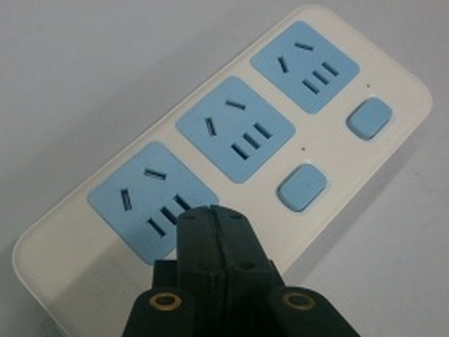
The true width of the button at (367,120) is 0.5 inches.
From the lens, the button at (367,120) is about 5.9 inches away.
